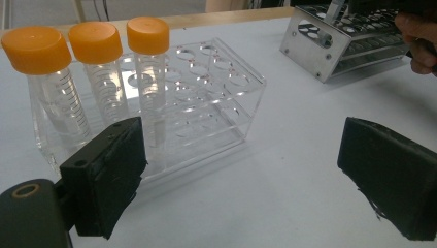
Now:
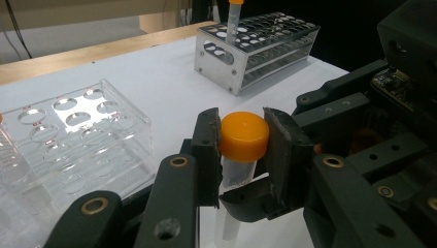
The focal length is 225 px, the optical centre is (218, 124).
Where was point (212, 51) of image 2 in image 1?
[306, 32]
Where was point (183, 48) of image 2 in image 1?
[268, 28]
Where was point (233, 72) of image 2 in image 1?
[327, 57]
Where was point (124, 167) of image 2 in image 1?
[224, 125]
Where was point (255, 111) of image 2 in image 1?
[343, 101]
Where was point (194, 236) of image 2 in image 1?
on the gripper
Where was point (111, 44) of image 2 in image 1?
[197, 16]
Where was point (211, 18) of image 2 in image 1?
[281, 5]
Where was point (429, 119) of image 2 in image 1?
out of view
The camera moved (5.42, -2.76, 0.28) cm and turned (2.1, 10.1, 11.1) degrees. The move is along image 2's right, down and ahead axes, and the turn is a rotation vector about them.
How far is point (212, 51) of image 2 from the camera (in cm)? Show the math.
Match in image 1: (306, 32)
Lens distortion: small
With the camera's turn undone = (306, 32) rotated by (-2.1, -10.1, -11.1) degrees = (245, 35)
Disparity in x = 245 − 212 = 33 px
Pixels from centre = 245 − 218 = 27 px
Depth = (focal length × move right − pixels from centre × move ahead) / disparity = (225 × 5.42 − 27 × 0.28) / 33 = (1219.5 − 7.56) / 33 = 1211.94 / 33 = 36.7 cm
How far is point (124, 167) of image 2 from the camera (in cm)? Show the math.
Match in image 1: (224, 125)
Lens distortion: small
With the camera's turn undone = (224, 125) rotated by (-2.1, -10.1, -11.1) degrees = (185, 136)
Disparity in x = 185 − 124 = 61 px
Pixels from centre = 185 − 218 = -33 px
Depth = (focal length × move right − pixels from centre × move ahead) / disparity = (225 × 5.42 − (-33) × 0.28) / 61 = (1219.5 − (-9.24)) / 61 = 1228.74 / 61 = 20.1 cm
